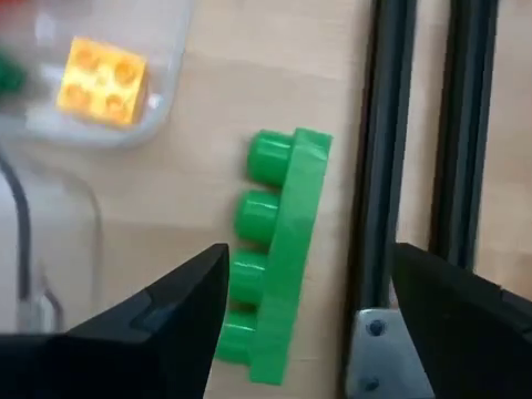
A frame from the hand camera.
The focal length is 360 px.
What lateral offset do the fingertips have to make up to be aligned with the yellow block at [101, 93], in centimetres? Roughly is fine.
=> 9 centimetres to the left
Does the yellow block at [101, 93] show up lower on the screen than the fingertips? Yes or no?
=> No
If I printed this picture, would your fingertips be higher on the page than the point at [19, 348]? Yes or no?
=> Yes
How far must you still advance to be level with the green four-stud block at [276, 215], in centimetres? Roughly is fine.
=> About 7 centimetres
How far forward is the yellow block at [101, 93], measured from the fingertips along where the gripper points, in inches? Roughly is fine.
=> About 3 inches
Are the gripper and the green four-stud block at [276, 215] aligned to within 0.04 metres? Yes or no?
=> Yes
